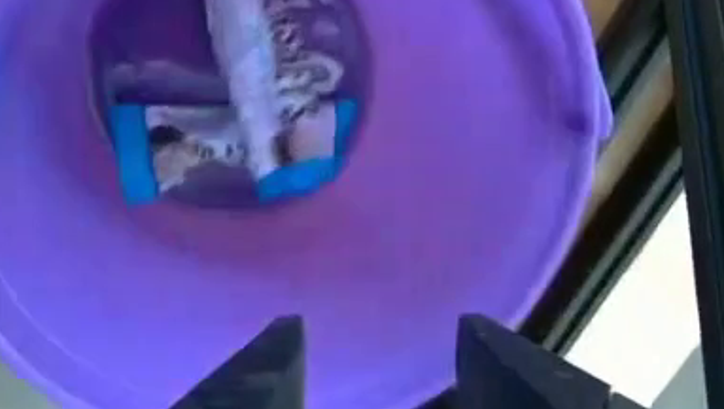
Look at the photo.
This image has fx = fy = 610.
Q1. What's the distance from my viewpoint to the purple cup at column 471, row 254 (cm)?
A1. 18.2 centimeters

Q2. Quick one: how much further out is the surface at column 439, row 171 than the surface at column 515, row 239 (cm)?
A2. 3.5 centimeters

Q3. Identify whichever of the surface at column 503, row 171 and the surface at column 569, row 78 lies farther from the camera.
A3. the surface at column 503, row 171

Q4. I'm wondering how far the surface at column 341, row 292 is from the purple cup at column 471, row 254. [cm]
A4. 4.8 centimeters

